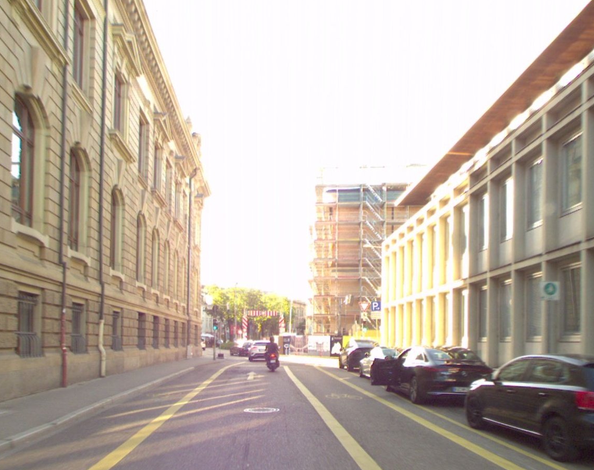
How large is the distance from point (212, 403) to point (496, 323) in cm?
1256

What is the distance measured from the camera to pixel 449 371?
11.6 m

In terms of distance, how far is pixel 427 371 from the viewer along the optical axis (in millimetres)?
12249

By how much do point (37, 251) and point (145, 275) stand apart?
1235 centimetres

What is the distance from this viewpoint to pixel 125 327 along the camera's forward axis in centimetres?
2097

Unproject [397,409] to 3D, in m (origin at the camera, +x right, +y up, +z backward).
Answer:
(2.24, -3.88, -11.16)

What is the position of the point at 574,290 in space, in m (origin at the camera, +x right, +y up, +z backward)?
(8.24, -1.76, -16.02)

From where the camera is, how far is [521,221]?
18.6 metres

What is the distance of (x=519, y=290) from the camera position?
59.3ft

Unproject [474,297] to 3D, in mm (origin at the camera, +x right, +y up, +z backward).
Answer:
(7349, -2693, -21934)

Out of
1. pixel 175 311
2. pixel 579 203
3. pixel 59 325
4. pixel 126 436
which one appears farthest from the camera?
pixel 175 311

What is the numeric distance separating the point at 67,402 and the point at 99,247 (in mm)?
8209

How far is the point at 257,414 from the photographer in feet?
31.7

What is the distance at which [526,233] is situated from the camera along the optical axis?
18.5 m

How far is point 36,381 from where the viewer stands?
38.8ft

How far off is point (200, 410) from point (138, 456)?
429 centimetres

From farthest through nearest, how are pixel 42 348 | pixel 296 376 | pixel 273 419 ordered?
pixel 296 376
pixel 42 348
pixel 273 419

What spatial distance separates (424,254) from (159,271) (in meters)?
14.7

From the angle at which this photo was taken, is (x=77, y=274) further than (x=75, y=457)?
Yes

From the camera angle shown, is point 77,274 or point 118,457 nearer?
point 118,457

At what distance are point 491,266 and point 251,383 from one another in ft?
33.4

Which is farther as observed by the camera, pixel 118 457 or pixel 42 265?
pixel 42 265

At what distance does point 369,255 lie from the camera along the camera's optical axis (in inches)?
2284
